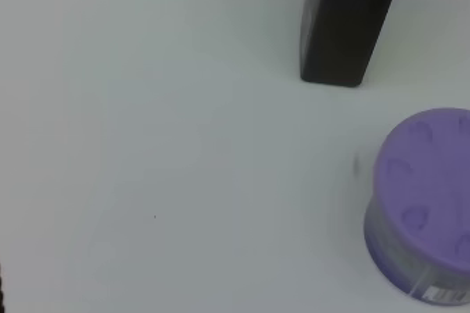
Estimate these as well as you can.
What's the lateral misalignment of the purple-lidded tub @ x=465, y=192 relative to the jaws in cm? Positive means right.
+9.1
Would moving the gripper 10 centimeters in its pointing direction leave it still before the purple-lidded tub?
Yes.
